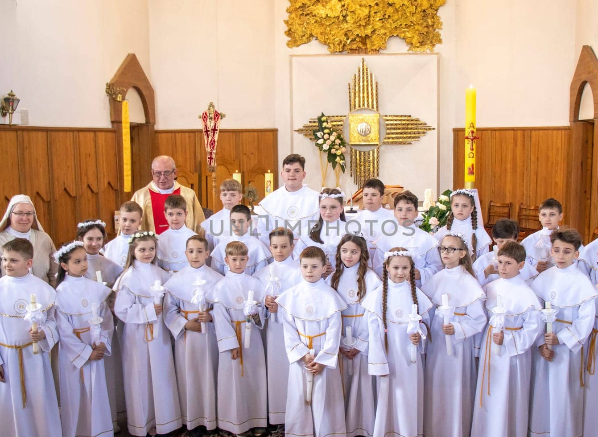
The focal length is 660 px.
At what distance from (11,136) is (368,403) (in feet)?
15.5

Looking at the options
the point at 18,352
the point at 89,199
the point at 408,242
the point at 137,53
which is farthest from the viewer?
the point at 137,53

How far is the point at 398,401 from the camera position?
4.42 meters

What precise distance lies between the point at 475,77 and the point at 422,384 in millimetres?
7482

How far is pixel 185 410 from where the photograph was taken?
498cm

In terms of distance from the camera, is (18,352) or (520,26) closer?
(18,352)

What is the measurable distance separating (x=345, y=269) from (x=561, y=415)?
1.71 m

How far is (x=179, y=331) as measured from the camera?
4.83m

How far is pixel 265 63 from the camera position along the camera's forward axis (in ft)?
37.0

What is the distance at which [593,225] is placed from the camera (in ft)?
29.5

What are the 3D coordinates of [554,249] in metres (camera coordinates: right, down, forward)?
(1.71, 0.21, 4.40)

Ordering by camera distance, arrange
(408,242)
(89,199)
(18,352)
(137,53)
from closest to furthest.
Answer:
1. (18,352)
2. (408,242)
3. (89,199)
4. (137,53)

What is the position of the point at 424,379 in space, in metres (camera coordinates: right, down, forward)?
(0.88, 1.12, 4.59)

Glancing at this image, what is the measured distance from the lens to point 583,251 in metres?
5.30

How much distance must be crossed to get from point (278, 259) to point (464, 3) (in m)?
7.57

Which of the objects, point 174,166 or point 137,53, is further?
point 137,53

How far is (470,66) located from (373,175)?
239 centimetres

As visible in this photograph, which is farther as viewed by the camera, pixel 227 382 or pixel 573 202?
pixel 573 202

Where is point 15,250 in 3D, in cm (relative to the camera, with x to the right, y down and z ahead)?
(-183, 21, 428)

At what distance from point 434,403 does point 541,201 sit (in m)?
6.73

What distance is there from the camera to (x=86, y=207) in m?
8.63

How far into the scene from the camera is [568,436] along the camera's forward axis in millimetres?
4312

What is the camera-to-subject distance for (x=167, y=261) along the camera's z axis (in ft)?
17.3
